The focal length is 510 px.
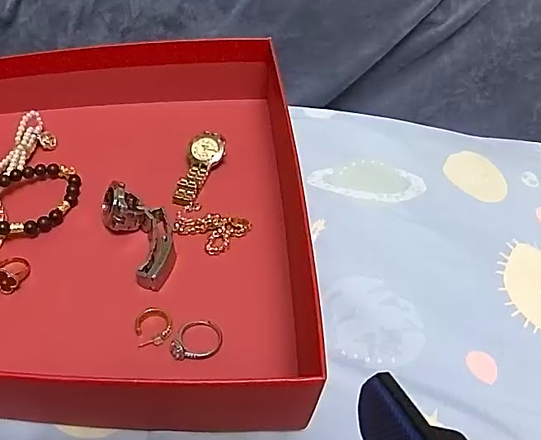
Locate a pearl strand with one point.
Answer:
(16,151)

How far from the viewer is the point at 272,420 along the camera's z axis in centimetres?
18.8

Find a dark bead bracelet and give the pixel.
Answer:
[25, 201]

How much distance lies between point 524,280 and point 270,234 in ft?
0.491

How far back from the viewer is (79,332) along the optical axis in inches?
8.82

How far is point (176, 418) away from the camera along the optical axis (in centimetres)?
18.4

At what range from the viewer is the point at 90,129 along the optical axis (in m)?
0.327

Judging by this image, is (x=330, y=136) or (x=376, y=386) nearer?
(x=376, y=386)

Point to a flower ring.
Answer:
(9, 274)

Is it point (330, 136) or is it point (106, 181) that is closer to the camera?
point (106, 181)

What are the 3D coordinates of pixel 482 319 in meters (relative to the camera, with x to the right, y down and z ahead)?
(0.112, 0.049, 0.245)

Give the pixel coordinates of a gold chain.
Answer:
[215,228]

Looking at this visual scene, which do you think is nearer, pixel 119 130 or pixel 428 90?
pixel 119 130

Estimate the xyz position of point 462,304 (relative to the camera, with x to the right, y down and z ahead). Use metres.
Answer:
(0.102, 0.042, 0.251)

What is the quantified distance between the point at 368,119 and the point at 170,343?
214 millimetres

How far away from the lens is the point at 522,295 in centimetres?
25.7

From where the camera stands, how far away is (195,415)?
0.594 ft

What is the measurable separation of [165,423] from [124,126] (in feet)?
0.693

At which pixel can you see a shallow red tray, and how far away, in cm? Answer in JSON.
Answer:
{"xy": [76, 401], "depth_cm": 16.9}

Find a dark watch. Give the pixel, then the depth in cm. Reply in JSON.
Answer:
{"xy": [159, 260], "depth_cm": 24.6}

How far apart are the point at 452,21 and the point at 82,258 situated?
658 mm

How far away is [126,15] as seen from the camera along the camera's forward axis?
2.269 ft

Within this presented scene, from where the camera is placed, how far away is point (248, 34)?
2.315ft
